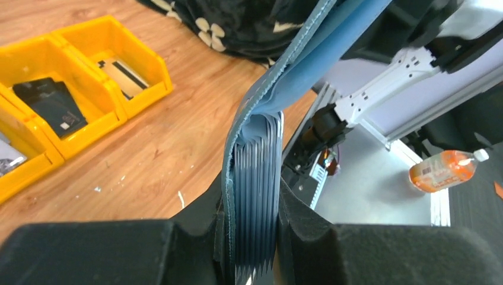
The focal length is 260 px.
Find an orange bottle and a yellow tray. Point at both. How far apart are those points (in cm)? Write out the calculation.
Orange bottle: at (444, 170), depth ≈ 74.3 cm
Yellow tray: at (98, 40), depth ≈ 50.5 cm
Gap across the image ≈ 91.2 cm
Depth gap = 74.3 − 50.5 = 23.8 cm
Distance = √(gap across the image² + depth gap²) = √(91.2² + 23.8²) = 94.3 cm
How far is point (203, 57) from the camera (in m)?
0.672
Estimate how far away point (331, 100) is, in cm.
85.0
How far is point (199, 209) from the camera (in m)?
0.091
